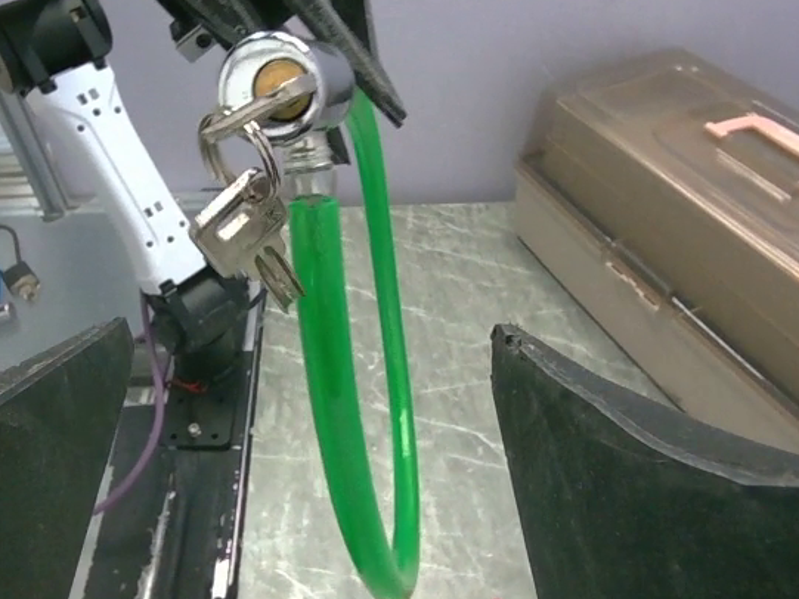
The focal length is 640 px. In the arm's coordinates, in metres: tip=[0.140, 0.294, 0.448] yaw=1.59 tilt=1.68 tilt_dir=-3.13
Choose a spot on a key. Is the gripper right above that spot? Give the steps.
Key: at (238, 224)
Where the gripper would land: (305, 338)
Gap right in the picture ≈ -0.011 m
Gap up in the picture ≈ 0.000 m
Picture right, in the arm's axes = (cos(yaw), sin(yaw)) = (cos(1.59), sin(1.59)) = (-0.019, 1.000)
Picture up, in the arm's axes = (-sin(yaw), cos(yaw)) = (-1.000, -0.019)
Move = gap right × picture right + gap up × picture up = -0.011 × (-0.019, 1.000) + 0.000 × (-1.000, -0.019) = (0.000, -0.011) m
Goal = tip + move = (0.140, 0.294) + (0.000, -0.011) = (0.140, 0.283) m
Length of the move = √(0.000² + (-0.011)²) = 0.011 m
Lined up (within 0.02 m)? 0.011 < 0.02, so yes
